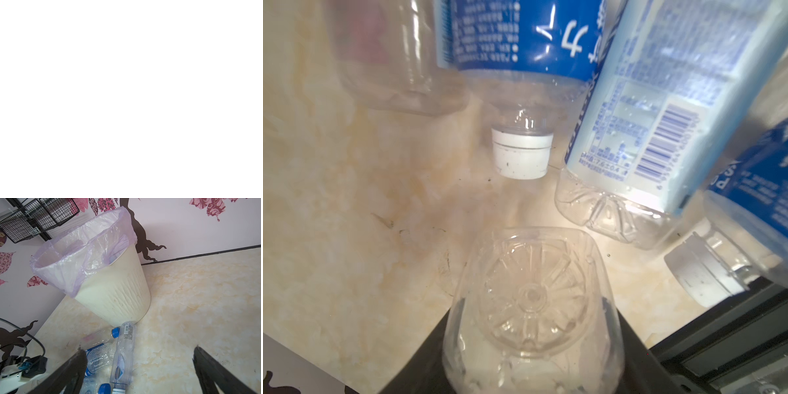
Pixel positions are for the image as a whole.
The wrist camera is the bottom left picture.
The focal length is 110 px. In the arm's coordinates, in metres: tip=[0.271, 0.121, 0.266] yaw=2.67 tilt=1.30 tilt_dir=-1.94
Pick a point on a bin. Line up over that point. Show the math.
Bin: at (116, 293)
Going straight down, the gripper lands at: (176, 392)
Gap right in the picture ≈ -0.089 m
Gap up in the picture ≈ 0.174 m
Picture right, in the arm's axes = (cos(yaw), sin(yaw)) = (cos(2.67), sin(2.67)) = (-0.891, 0.454)
Picture up, in the arm's axes = (-sin(yaw), cos(yaw)) = (-0.454, -0.891)
Move = gap right · picture right + gap up · picture up = -0.089 · (-0.891, 0.454) + 0.174 · (-0.454, -0.891) = (0.000, -0.195) m
Goal = tip + move = (0.271, 0.121) + (0.000, -0.195) = (0.271, -0.074) m
Length of the move = √(0.000² + (-0.195)²) = 0.195 m
Lined up already (within 0.02 m)? 0.195 ≥ 0.02, so no
